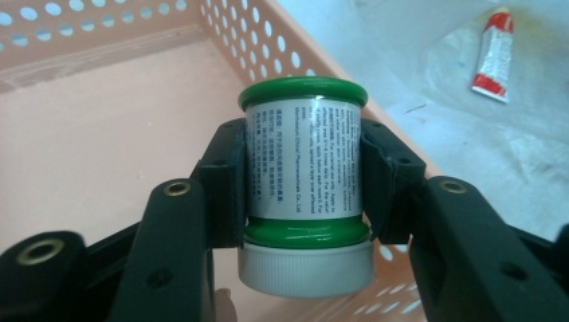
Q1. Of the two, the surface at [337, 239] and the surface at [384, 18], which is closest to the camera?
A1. surface at [337, 239]

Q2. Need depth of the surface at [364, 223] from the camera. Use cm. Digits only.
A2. 9.1

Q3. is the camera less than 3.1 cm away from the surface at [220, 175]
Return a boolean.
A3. False

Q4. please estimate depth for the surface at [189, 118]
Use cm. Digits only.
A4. 21.3

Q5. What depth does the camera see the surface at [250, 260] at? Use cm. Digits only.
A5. 8.6

